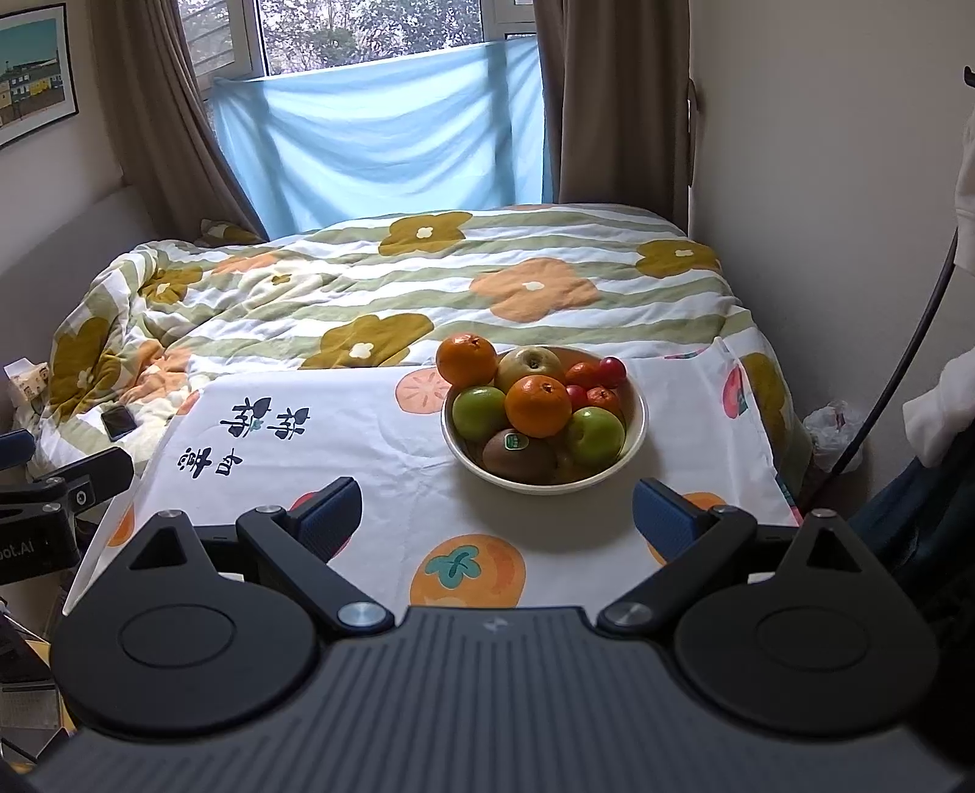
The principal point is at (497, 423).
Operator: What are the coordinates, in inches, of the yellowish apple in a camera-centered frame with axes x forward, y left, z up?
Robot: 17.5, -1.4, 0.4
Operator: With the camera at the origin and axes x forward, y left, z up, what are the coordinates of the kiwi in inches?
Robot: 15.2, -0.8, -2.7
